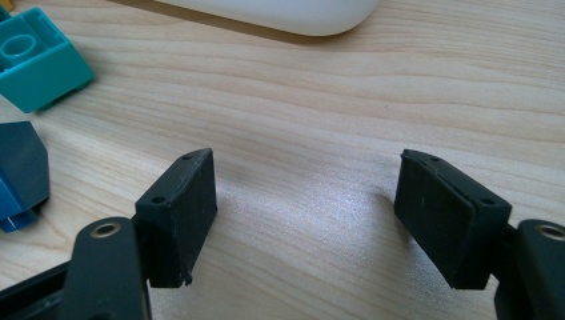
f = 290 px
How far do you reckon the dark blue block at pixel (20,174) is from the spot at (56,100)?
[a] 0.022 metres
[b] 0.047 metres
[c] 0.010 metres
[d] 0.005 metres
[b] 0.047 metres
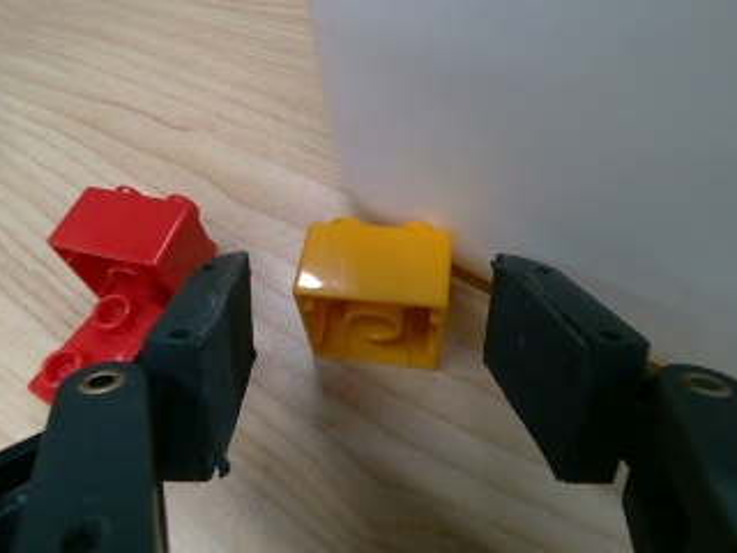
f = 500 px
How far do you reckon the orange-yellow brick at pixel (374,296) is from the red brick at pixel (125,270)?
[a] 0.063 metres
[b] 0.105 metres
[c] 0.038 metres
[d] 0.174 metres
[a] 0.063 metres
